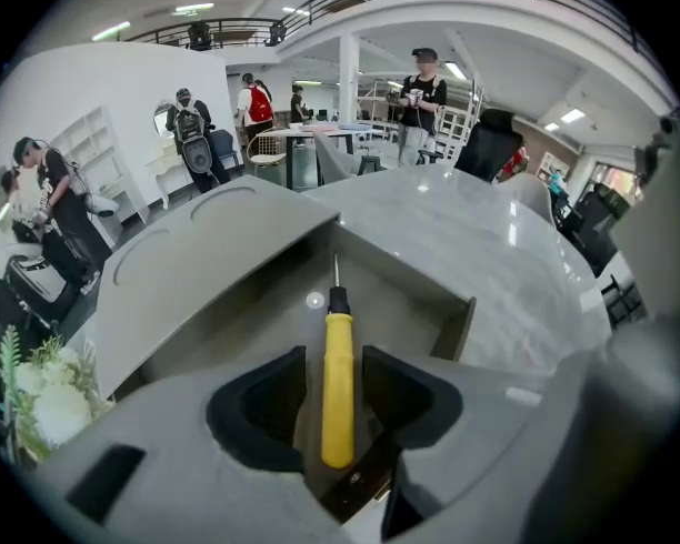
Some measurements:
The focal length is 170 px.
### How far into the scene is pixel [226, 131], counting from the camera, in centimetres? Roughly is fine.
192 cm

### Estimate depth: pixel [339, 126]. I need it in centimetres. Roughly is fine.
91 cm

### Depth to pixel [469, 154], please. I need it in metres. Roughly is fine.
1.00 m

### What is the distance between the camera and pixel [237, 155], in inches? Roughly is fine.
91 in

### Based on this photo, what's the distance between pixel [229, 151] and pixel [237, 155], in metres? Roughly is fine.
0.19 m

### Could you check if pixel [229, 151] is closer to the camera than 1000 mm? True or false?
false

